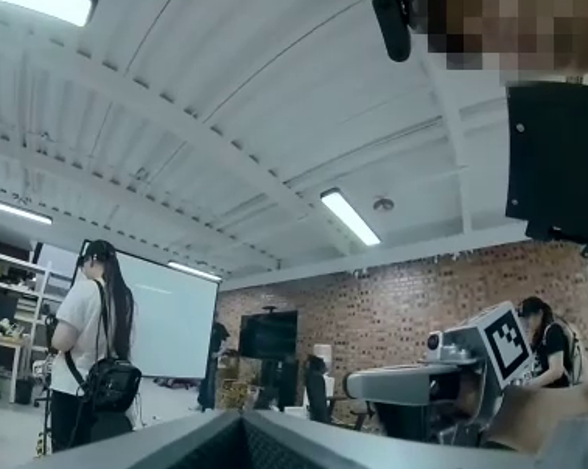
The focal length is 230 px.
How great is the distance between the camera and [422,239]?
4246 mm

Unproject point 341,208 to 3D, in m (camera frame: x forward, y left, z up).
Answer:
(2.953, -0.574, 0.315)

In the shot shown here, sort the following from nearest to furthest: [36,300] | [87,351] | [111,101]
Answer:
[87,351], [111,101], [36,300]

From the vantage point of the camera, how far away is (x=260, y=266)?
5.838 meters

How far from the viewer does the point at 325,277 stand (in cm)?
495.1

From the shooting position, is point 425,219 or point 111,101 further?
point 425,219

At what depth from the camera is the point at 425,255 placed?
13.242 feet

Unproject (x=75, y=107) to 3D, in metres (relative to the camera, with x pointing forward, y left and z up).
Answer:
(1.899, 2.320, 1.612)

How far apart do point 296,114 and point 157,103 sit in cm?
139.0

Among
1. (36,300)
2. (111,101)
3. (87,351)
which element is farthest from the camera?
(36,300)

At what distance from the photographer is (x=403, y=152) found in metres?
2.884

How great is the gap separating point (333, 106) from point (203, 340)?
2.761 metres

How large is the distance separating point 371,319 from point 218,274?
4.282m

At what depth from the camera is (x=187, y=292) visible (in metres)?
2.196

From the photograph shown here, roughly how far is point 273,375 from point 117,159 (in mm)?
4492

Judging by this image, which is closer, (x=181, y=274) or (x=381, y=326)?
(x=181, y=274)

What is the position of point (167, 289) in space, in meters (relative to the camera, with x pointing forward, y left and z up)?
(2.017, 1.222, -0.508)

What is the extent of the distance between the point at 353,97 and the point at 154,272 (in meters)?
2.572

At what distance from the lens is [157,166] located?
2973 mm

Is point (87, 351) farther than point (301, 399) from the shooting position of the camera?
No

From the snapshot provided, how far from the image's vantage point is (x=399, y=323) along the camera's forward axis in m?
3.757

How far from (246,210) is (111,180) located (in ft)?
7.493

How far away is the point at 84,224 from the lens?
160.91 inches
